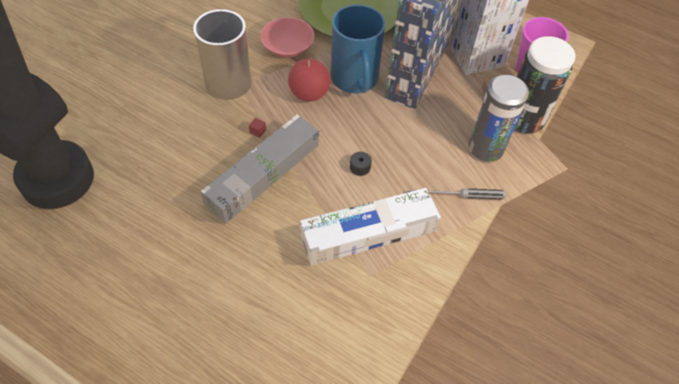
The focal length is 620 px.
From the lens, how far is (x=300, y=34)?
3.411 ft

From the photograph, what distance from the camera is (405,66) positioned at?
0.906 metres

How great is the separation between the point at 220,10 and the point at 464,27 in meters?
0.374

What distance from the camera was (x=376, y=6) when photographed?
109.0 cm

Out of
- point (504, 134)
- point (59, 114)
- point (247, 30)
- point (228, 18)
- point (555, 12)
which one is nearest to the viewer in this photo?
point (59, 114)

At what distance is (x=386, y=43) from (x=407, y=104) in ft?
0.464

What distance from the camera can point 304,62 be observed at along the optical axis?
93.4 centimetres

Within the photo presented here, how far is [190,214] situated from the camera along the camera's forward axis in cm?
85.1

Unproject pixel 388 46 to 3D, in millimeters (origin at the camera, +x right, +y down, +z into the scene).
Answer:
(82, -244, 1044)

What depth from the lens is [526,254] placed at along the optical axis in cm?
170.2

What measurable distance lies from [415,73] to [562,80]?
0.203 meters

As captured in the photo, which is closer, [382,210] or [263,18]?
[382,210]

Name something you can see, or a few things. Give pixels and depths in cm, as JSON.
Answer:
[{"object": "gear", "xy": [360, 163], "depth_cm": 88.3}, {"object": "mug", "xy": [356, 51], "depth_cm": 90.8}, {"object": "can", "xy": [497, 118], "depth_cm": 83.2}, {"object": "jar", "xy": [543, 80], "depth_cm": 85.0}]

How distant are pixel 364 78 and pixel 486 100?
0.180 metres

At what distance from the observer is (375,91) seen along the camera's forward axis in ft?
3.235

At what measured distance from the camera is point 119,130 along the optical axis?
92.5 centimetres

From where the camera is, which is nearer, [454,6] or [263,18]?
[454,6]

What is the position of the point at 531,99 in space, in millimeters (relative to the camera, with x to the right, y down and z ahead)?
(272, -131, 885)
